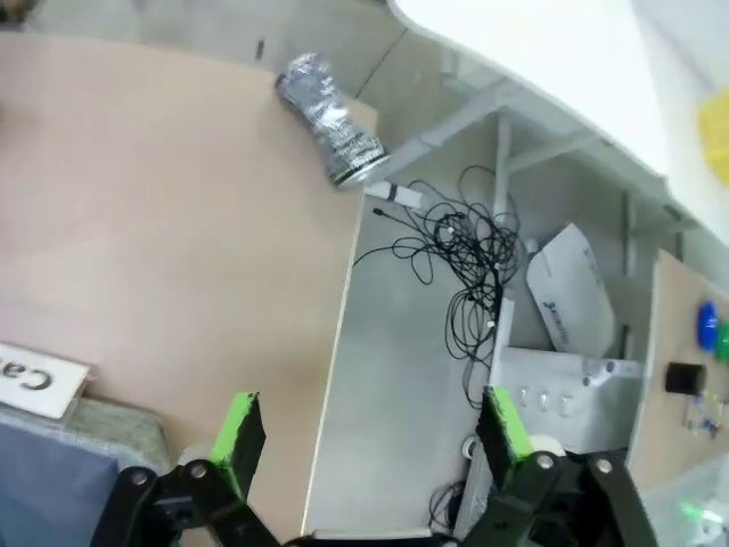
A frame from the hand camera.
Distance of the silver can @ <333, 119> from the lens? 0.311m or so.
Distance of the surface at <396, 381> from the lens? 1.319m or so.
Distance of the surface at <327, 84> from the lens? 0.302m or so.
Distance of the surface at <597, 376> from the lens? 0.967m or so.
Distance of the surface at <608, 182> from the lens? 1.853m or so.
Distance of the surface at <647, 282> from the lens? 1.948m or so.
